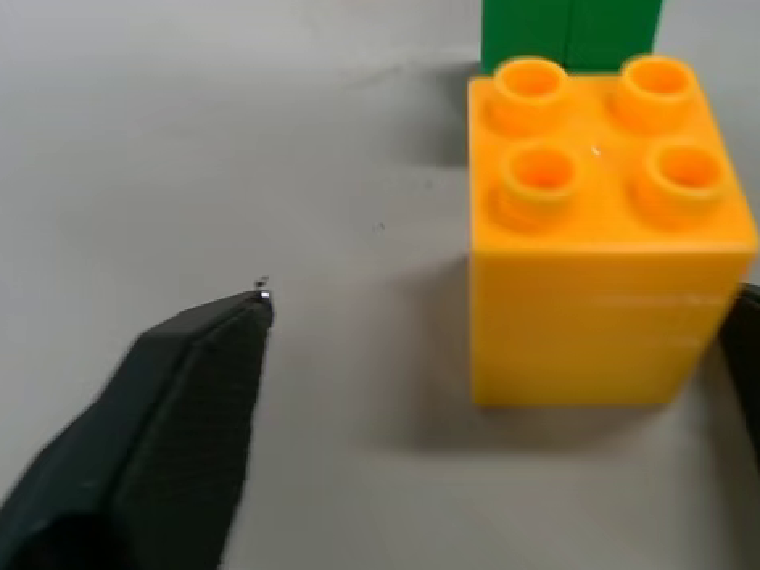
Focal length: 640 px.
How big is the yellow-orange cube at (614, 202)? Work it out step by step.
Physical size ≈ 4.7 cm
Opposite edges: (614, 74), (614, 404)
Size in the image = 404 − 74 = 330 px
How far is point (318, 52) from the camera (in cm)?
16.1
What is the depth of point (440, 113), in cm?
14.3
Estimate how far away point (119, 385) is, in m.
0.065
